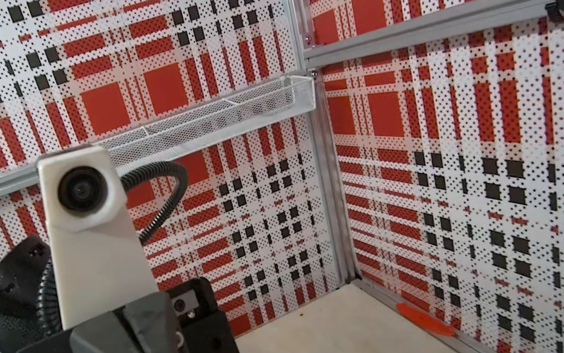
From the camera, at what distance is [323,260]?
89.9 centimetres

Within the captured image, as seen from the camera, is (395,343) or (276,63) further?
(276,63)

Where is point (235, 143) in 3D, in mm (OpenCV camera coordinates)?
(-100, -60, 761)

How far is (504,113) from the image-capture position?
525 millimetres

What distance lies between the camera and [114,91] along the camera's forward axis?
0.641 metres

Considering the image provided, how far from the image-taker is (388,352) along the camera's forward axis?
647 mm

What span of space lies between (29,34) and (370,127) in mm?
604

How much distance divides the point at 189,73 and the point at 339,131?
12.45 inches

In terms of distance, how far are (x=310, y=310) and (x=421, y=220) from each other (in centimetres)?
26.9

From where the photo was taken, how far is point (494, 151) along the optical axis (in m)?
0.551

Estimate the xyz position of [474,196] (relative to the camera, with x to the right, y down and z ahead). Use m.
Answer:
(0.262, 0.031, 0.601)

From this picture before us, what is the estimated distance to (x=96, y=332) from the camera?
13.5cm

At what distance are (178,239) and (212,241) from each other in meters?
0.072

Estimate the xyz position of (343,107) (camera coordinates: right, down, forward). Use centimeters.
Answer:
(10.6, -12.0, 77.2)

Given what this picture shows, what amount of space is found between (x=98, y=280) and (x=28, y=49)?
0.586 m

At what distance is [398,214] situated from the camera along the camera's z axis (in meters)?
0.746

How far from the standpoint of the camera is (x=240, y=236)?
793 mm

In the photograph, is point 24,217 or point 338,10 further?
point 338,10

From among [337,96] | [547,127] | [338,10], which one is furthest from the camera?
[337,96]

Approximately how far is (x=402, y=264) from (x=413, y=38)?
1.311 ft

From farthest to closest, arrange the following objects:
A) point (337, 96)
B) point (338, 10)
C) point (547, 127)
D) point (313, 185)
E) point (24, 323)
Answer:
point (313, 185), point (337, 96), point (338, 10), point (547, 127), point (24, 323)

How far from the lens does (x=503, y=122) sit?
531 mm

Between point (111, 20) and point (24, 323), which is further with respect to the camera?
point (111, 20)
